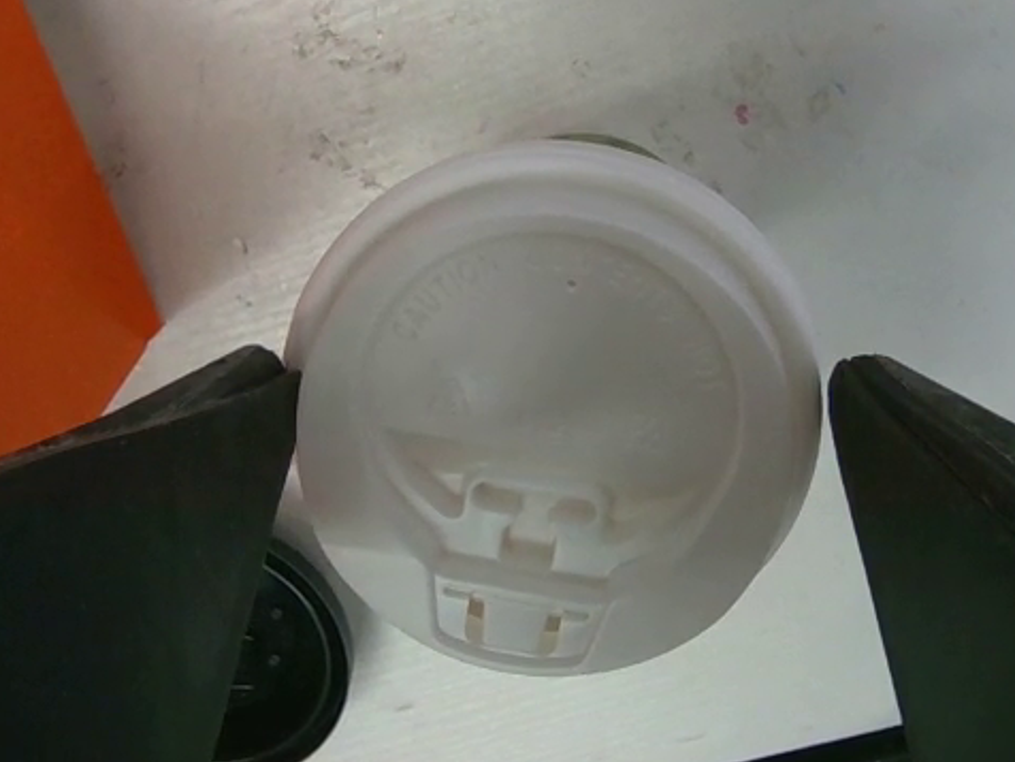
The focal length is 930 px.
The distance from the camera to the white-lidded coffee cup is 5.4 inches.
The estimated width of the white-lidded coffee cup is 3.2 inches.
